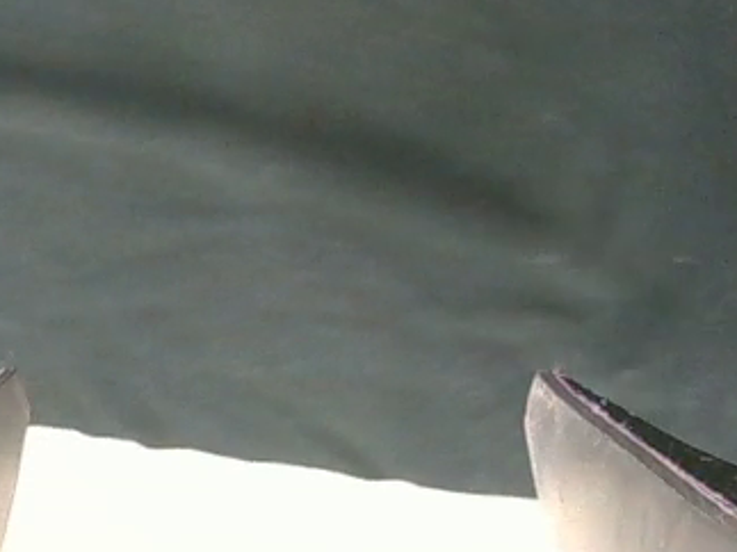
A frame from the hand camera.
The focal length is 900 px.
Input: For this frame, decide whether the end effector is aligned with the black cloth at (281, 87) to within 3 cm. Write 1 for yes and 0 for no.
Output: 1
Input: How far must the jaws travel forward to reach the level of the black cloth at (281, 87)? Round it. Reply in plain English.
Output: That'd be 6 cm.
